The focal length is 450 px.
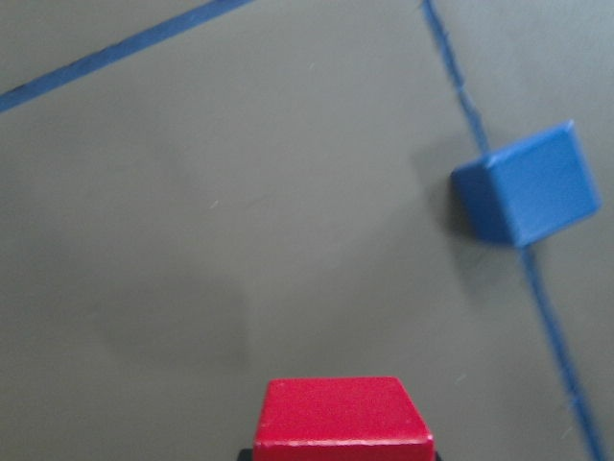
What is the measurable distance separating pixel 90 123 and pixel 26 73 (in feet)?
0.16

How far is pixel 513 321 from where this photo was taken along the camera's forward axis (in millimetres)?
280

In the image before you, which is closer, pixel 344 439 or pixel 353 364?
pixel 344 439

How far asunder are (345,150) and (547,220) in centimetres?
11.9

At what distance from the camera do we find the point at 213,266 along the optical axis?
0.897 feet

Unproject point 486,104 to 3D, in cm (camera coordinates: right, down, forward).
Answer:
(11.1, -8.0, 27.7)

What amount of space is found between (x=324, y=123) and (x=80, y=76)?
149 mm

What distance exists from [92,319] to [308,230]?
14.1 cm

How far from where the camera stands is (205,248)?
0.895 ft

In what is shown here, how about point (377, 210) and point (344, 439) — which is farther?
point (377, 210)

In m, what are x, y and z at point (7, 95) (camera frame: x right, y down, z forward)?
(-0.178, -0.082, 0.263)

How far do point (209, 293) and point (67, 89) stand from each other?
14.8 cm

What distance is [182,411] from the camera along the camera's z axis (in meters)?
0.28

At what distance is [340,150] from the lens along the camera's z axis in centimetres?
27.4

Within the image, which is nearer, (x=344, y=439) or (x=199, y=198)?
(x=344, y=439)

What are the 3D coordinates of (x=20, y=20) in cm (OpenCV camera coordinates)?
(-17.1, -12.7, 26.4)

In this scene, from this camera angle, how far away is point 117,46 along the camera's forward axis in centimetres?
26.7

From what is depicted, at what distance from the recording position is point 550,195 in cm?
23.5

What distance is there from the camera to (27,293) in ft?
0.88

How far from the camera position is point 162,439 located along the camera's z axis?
274mm

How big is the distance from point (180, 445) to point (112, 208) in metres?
0.15
